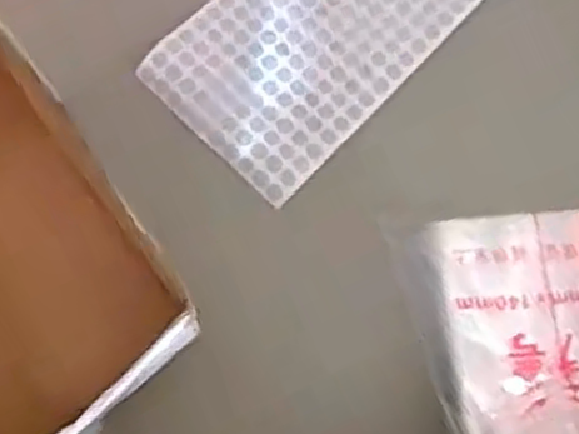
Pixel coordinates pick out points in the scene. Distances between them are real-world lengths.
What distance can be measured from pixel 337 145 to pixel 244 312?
0.387 feet

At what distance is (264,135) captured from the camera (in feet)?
1.816

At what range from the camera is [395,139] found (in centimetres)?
55.8

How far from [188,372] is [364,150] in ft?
0.557

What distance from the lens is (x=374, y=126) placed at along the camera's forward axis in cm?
56.4

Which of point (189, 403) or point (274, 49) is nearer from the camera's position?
point (189, 403)

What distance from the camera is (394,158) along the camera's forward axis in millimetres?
554

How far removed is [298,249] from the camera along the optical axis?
1.746 feet

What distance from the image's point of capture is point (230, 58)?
56.4 cm

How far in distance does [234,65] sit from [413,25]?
11.9 cm

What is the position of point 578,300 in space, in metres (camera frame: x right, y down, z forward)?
(0.164, 0.048, 0.533)

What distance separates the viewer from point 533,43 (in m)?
0.584

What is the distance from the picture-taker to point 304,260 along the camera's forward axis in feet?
1.742

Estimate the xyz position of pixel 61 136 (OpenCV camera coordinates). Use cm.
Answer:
(-11.4, -4.0, 44.7)

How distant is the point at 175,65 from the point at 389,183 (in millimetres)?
149

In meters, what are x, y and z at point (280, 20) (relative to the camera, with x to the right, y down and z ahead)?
(-0.006, -0.125, 0.578)

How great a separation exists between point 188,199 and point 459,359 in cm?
17.9

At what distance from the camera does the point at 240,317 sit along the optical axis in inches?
20.70

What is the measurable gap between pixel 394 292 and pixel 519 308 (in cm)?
7.1

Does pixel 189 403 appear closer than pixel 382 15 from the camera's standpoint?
Yes
